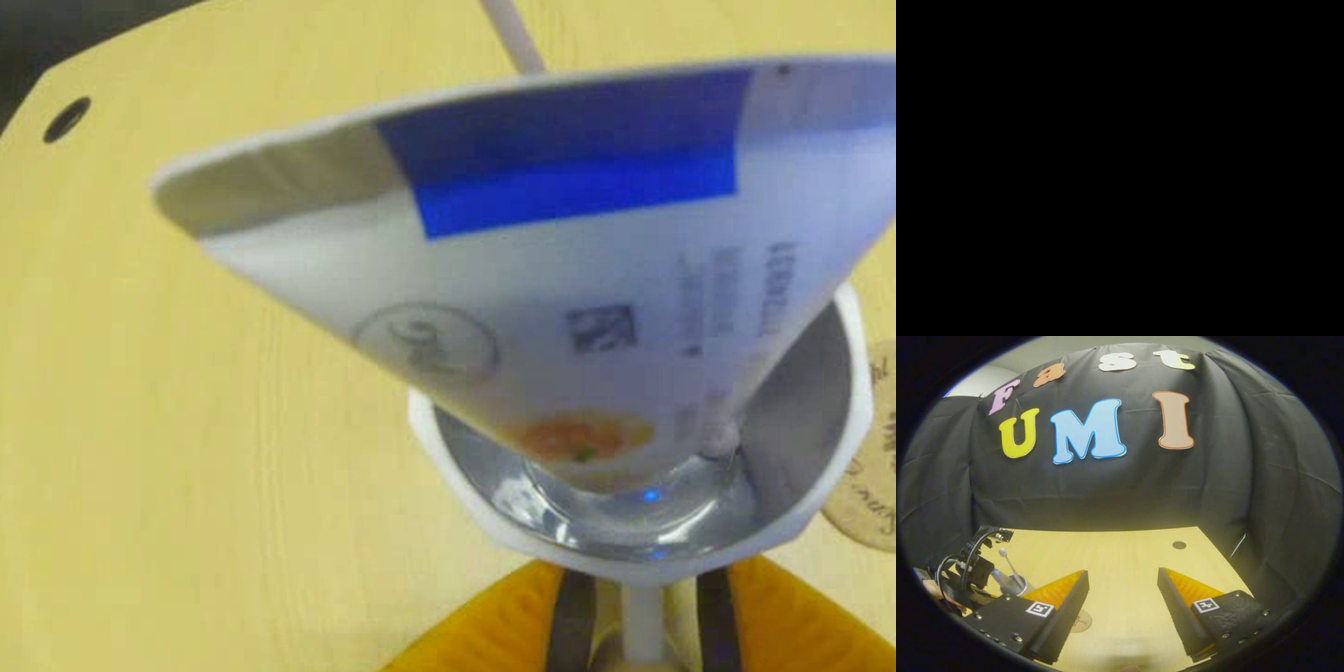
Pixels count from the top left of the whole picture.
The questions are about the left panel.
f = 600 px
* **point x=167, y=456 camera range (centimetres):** 27.0
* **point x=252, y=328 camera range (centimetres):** 28.4
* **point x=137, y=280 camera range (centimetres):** 32.3
